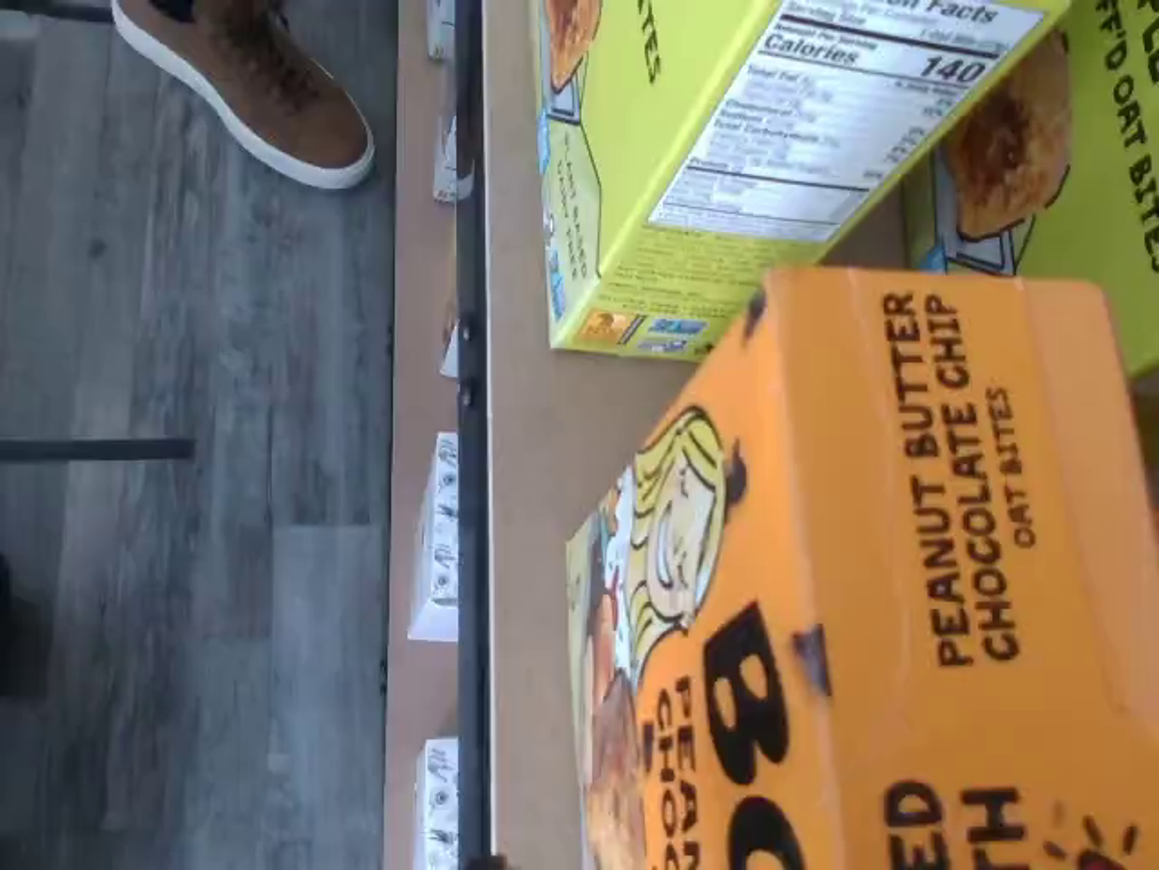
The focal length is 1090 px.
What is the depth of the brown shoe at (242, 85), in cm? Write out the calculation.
Physical size ≈ 10.1 cm
Endpoints: (217, 113), (287, 35)
Size in pixels = √((287 − 217)² + (113 − 35)²) = 105 px
Depth = focal length × physical size / size in pixels = 1090 × 10.1 / 105 = 104.8 cm
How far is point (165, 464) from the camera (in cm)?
97.6
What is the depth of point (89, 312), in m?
1.007
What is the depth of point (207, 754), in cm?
90.4
